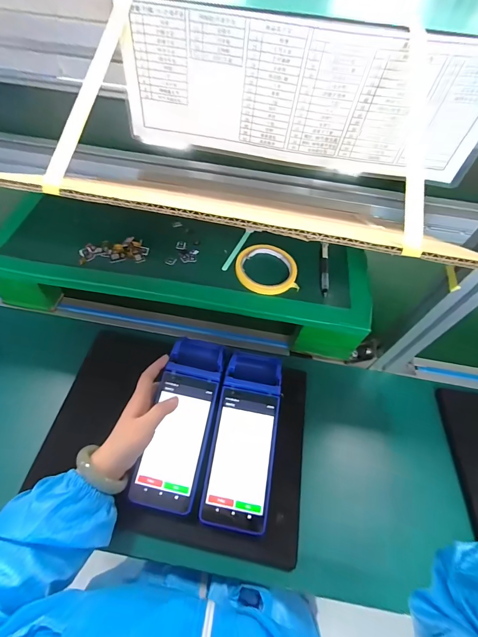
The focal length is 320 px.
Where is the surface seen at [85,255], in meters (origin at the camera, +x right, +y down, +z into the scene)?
(-0.238, -0.098, 0.477)

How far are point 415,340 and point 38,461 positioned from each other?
525 millimetres

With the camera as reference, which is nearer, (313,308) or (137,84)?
(137,84)

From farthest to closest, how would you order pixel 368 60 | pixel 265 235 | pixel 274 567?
1. pixel 265 235
2. pixel 274 567
3. pixel 368 60

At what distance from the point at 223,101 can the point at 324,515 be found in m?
0.495

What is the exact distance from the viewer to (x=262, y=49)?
220mm

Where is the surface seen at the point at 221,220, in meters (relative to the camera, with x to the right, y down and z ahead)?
(-0.010, -0.053, 0.167)

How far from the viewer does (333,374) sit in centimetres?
56.6

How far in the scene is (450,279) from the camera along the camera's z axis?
360mm

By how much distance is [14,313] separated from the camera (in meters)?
0.529

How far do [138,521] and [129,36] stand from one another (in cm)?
48.1

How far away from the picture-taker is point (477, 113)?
24.2cm

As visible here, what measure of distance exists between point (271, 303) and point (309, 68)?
11.84 inches

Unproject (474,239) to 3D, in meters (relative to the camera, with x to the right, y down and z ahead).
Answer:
(0.238, -0.081, 0.329)

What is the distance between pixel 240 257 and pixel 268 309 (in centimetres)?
9.5

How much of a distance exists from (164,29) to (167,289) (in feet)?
1.062

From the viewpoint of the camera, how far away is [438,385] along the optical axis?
0.524 metres

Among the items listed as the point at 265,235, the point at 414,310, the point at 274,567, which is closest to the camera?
the point at 274,567

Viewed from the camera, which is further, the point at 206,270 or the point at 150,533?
the point at 206,270

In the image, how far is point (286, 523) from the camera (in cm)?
40.4

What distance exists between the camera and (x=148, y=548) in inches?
14.86

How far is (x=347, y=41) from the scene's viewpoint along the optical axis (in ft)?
0.685
